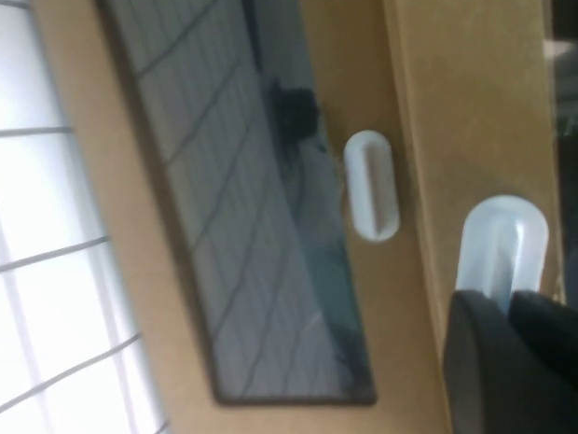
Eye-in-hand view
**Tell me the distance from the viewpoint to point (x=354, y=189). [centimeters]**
It's 19.0 cm away.

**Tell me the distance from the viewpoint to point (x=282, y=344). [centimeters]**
It's 23.2 cm away.

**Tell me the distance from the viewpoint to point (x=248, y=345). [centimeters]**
It's 24.0 cm away.

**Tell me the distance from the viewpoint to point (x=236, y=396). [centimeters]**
It's 24.8 cm away.

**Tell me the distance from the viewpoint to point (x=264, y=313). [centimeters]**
It's 23.2 cm away.

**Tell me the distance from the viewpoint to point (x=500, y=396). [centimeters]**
It's 7.1 cm away.

